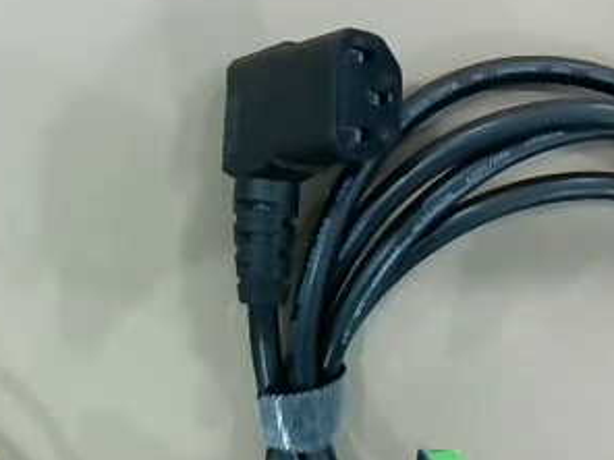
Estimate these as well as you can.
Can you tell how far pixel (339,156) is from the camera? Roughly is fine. 13 cm
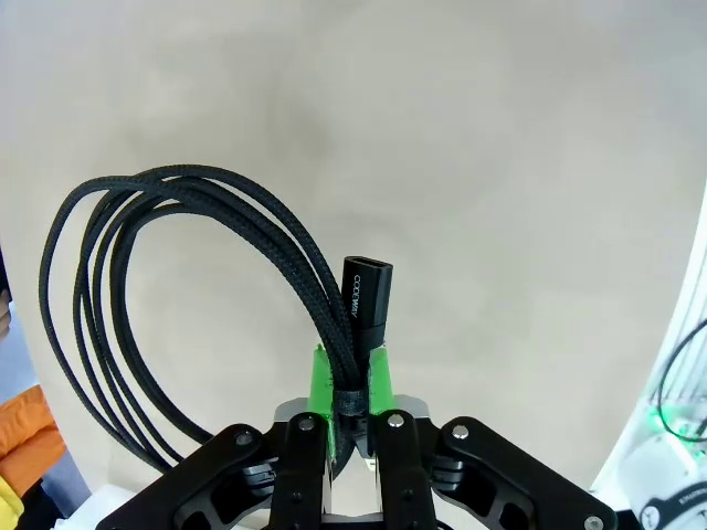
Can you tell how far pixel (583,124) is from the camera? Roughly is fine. 20 cm
